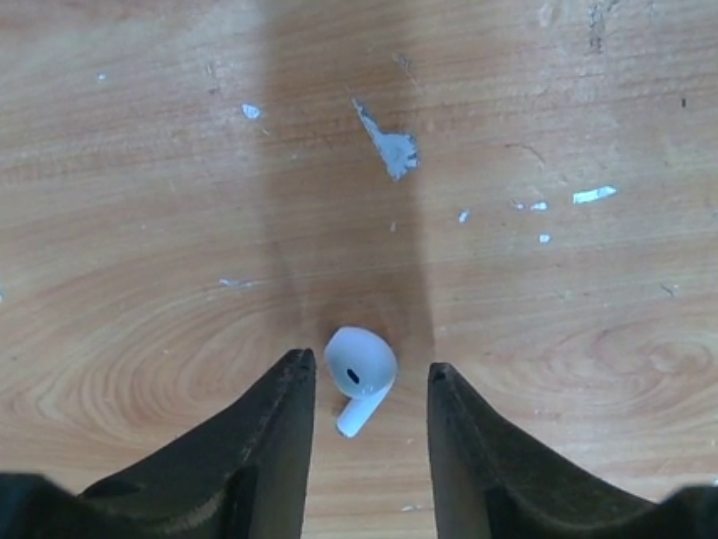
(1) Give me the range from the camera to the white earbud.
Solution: 0.149 m
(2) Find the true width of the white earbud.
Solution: 0.014 m
